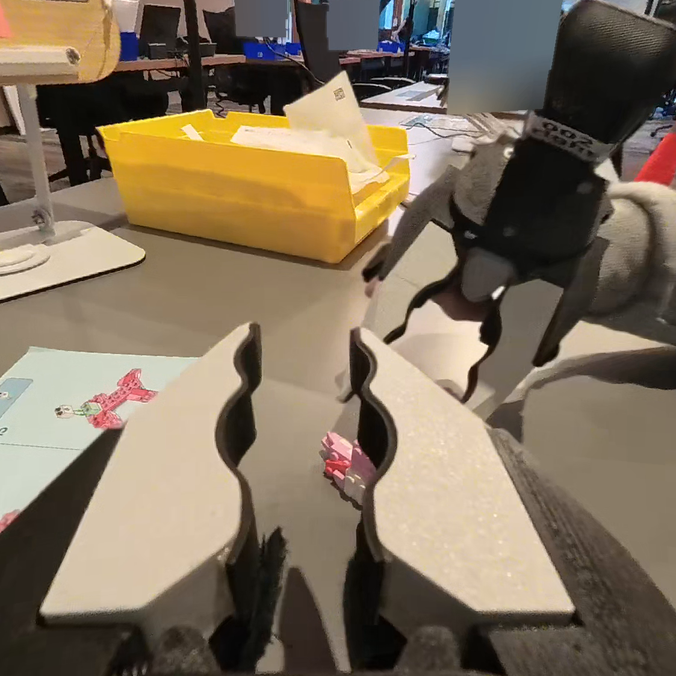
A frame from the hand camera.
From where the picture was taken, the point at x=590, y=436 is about 29 centimeters away.
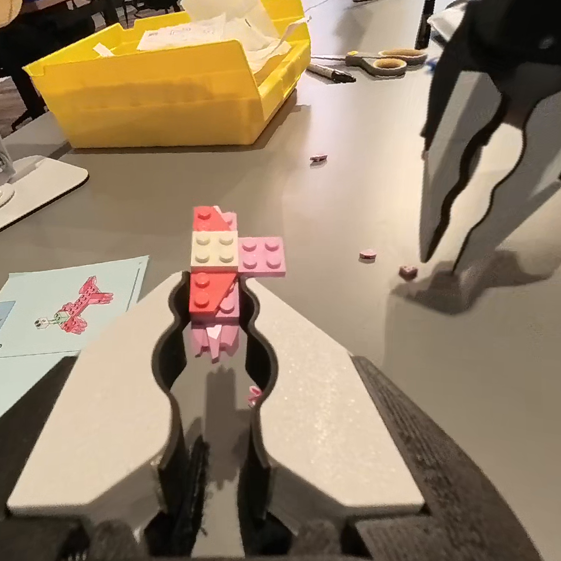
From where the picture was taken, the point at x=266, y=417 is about 8 centimeters away.
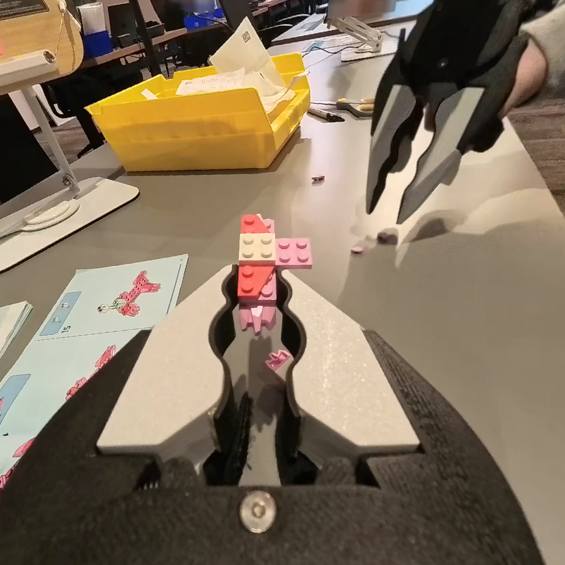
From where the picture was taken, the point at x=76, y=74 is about 195 centimeters away.
